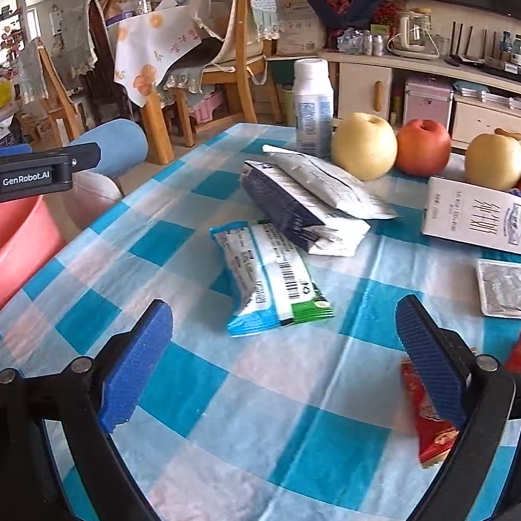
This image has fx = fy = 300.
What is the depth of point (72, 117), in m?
1.388
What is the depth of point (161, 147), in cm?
140.2
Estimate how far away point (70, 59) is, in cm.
111.6
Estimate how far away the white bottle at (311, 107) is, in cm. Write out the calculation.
Real span ≈ 4.8 cm
Edge pixels: (293, 107), (333, 107)
Span in the image = 333 − 293 = 40 px
Depth = focal length × real span / span in the image = 300 × 4.8 / 40 = 36.0 cm
